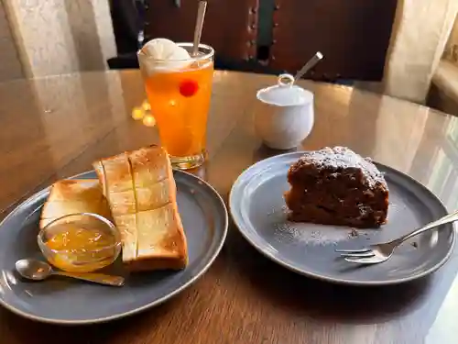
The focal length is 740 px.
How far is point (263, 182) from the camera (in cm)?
79.9
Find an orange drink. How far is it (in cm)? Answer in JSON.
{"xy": [179, 97], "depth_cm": 82.9}
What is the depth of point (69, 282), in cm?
64.1
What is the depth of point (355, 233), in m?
0.721
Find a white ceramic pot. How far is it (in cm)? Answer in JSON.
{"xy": [284, 114], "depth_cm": 85.3}
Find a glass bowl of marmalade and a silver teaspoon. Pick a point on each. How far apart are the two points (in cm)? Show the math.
Glass bowl of marmalade: at (80, 242), depth: about 66.3 cm
Silver teaspoon: at (47, 271), depth: about 64.6 cm
Offset across the image: about 3.5 cm
Depth offset = 66.3 - 64.6 = 1.7 cm
Total distance = sqrt(offset across the image^2 + depth offset^2) = sqrt(3.5^2 + 1.7^2) = 3.9 cm
